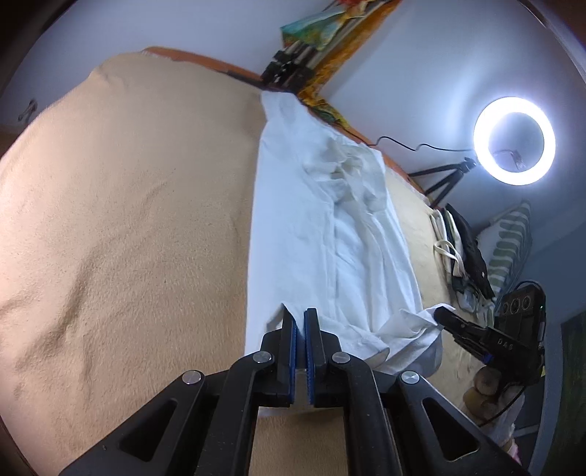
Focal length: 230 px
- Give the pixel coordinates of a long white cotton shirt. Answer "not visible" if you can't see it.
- 321,234
